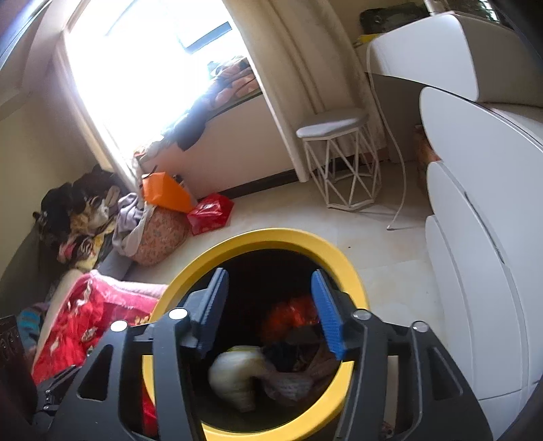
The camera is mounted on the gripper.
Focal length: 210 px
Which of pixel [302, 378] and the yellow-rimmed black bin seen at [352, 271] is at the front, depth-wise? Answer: The yellow-rimmed black bin seen at [352, 271].
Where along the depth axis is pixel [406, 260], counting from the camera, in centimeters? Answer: Roughly 65.4 centimeters.
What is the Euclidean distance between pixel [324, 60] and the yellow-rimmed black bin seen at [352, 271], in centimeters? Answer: Roughly 106.8 centimeters.
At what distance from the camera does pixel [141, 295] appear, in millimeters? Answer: Roughly 344 millimeters.
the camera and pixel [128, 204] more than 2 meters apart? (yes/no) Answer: No.
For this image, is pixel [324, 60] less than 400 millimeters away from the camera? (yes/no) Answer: No.
